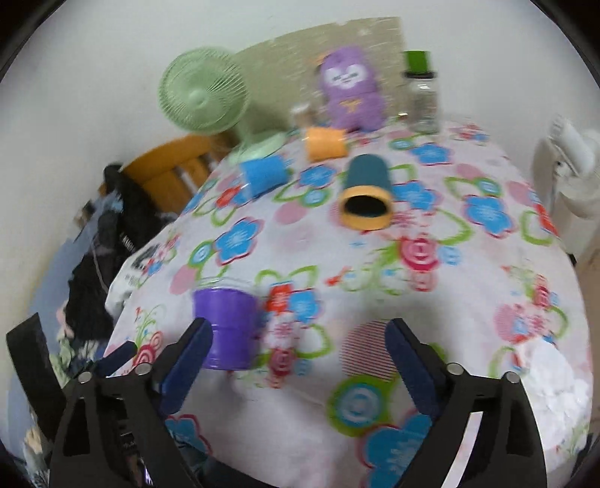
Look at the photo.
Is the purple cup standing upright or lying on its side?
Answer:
The purple cup is standing upright.
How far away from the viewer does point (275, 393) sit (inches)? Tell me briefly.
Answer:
7.4 in, roughly.
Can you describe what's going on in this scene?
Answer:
A dark two-fingered gripper reaches over a table covered with a colorful flower-patterned cloth. Several cups sit on the table, along with a purple plush toy, a clear jar and a green fan near the back. A wooden chair and a pile of clothes or fabric are off to the left.
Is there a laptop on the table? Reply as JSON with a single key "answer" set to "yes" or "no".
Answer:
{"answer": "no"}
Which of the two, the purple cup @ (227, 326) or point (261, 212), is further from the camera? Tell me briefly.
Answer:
Point (261, 212).
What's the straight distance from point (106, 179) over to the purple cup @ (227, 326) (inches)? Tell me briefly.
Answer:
Just about 44.0 in.
